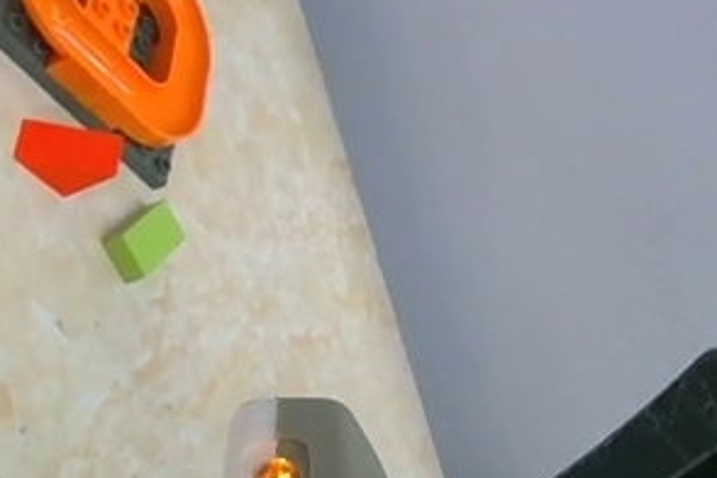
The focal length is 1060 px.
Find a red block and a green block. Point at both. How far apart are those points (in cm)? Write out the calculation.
Red block: pixel (69, 157), depth ~ 50.4 cm
Green block: pixel (147, 237), depth ~ 55.1 cm
Difference in the image plane ~ 4.3 cm
Depth difference = 55.1 - 50.4 = 4.7 cm
Total distance = sqrt(difference in the image plane**2 + depth difference**2) = sqrt(4.3**2 + 4.7**2) = 6.4 cm
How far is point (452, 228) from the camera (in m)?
0.866
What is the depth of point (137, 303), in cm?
55.5
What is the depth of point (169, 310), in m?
0.576
